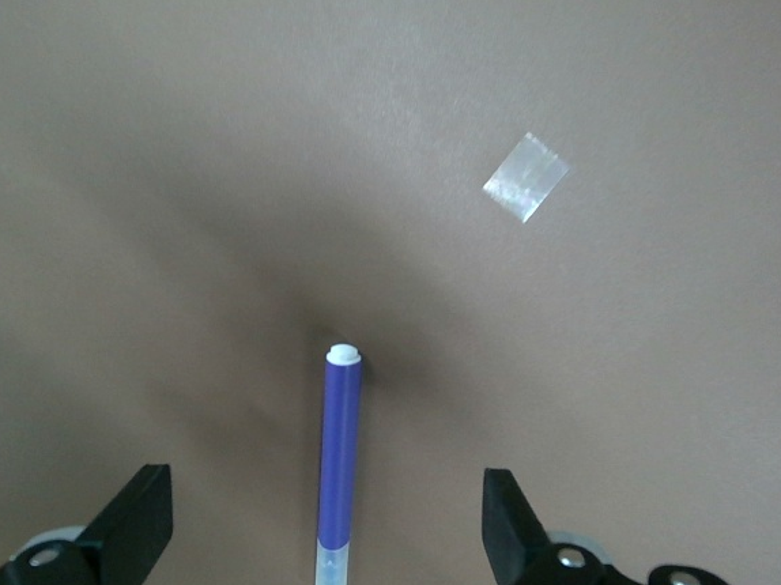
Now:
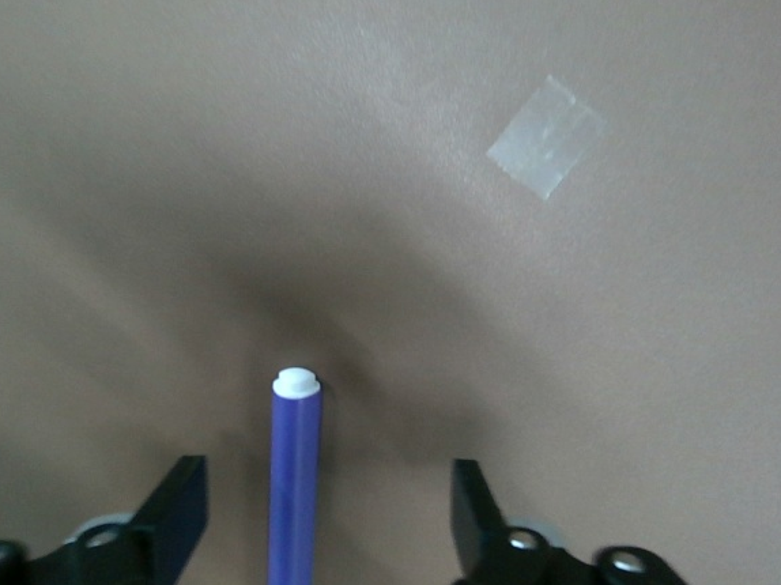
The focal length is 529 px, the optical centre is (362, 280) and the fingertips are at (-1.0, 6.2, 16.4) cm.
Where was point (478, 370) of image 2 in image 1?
[471, 364]
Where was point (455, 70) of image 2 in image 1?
[459, 128]
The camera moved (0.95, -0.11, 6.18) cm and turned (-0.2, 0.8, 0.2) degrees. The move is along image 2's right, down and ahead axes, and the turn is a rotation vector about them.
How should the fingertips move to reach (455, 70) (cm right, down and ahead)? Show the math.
In image 1: (459, 128)
Lens distortion: small
Corrected for the turn = (459, 128) rotated by (0.2, -0.8, -0.2) degrees = (451, 126)
Disparity in y = 126 - 70 = 56 px
Pixels from centre = 126 - 280 = -154 px
Depth = (focal length · move down - pixels from centre · move ahead) / disparity = (529 · (-0.11) - (-154) · 6.18) / 56 = (-58.19 - (-951.72)) / 56 = 893.53 / 56 = 16.0 cm
Right of the camera = (x - centre x) · depth / focal length = (455 - 362) · 16.0 / 529 = 2.8 cm
Down from the camera = (y - centre y) · depth / focal length = (70 - 280) · 16.0 / 529 = -6.4 cm
From the fingertips = (right, down, depth) - fingertips = (2.8, -6.4, 16.0) - (-1.0, 6.2, 16.4) = (3.8, -12.6, -0.4) cm
Is that point where the fingertips would close? no
